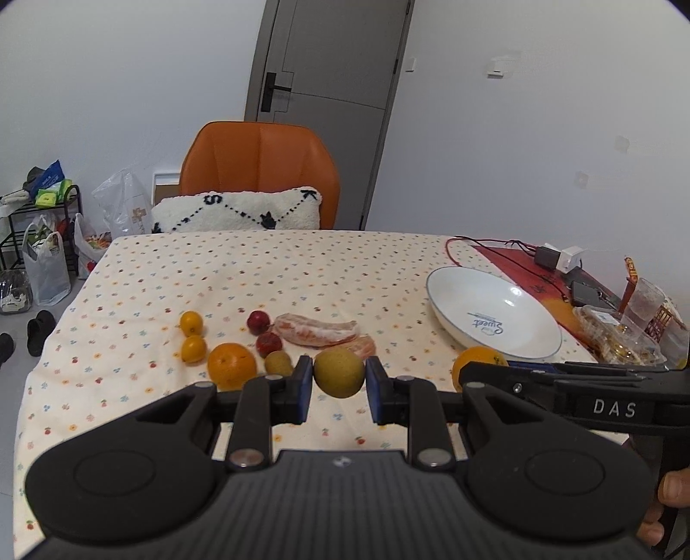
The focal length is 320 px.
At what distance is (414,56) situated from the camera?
4.940ft

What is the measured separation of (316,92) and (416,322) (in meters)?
1.694

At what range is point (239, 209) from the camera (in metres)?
0.782

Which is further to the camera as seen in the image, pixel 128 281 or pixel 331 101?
pixel 331 101

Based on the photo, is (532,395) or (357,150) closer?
(532,395)

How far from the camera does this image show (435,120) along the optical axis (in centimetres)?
143.6

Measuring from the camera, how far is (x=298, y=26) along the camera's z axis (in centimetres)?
132.7

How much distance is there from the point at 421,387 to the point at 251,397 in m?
0.053

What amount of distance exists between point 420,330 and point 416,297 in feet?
0.237

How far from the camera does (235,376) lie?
0.239 m

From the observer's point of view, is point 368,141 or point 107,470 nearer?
point 107,470

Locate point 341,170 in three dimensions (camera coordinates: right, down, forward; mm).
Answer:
(5, -741, 1939)

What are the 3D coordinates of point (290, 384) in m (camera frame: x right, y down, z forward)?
(-0.018, 0.034, 0.109)

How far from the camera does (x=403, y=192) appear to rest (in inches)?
69.98

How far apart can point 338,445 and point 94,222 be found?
2027 mm

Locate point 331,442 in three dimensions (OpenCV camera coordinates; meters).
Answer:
(-0.007, 0.121, 0.230)

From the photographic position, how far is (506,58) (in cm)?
94.3

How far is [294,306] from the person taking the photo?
0.375 meters

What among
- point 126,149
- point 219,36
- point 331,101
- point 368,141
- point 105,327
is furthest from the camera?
point 368,141

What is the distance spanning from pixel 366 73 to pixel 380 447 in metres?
1.990

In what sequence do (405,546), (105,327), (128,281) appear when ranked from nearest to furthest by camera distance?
(405,546) < (105,327) < (128,281)

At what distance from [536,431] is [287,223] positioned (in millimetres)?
853

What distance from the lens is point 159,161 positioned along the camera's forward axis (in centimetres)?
150.1
